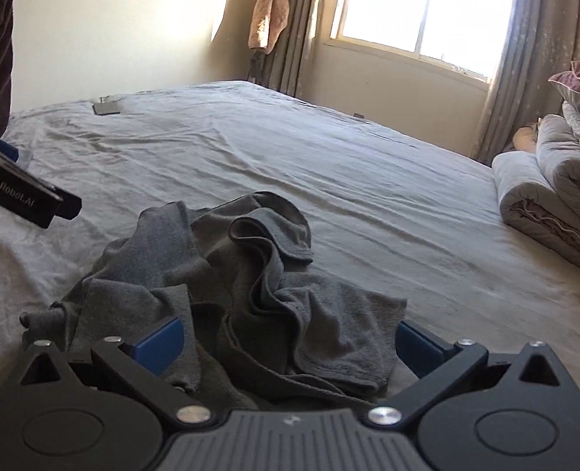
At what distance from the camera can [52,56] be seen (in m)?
1.15

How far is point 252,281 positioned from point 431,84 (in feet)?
8.01

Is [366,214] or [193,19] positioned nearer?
[366,214]

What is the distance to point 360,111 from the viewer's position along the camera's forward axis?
2.42 metres

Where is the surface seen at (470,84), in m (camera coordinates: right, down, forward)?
(1.325, -1.122, 1.949)

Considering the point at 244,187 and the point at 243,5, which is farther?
the point at 243,5

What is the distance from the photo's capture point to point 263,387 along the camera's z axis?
189 millimetres

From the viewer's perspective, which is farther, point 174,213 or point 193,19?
point 193,19

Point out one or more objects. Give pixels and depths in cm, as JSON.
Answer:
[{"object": "crumpled dark grey knit garment", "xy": [242, 283], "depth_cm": 24.8}, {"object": "pink cloth", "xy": [269, 10], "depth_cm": 208.0}]

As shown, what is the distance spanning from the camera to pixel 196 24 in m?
1.90

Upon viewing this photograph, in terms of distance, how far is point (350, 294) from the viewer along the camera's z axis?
32.0 centimetres

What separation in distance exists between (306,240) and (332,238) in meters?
0.05

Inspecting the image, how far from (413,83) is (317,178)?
207.3 cm

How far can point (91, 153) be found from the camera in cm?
53.2

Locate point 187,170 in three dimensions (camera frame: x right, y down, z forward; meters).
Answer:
(-0.173, -0.112, 0.528)

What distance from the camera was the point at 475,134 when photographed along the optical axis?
1986 mm

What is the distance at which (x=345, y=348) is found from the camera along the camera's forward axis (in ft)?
0.83

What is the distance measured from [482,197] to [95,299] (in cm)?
91.3
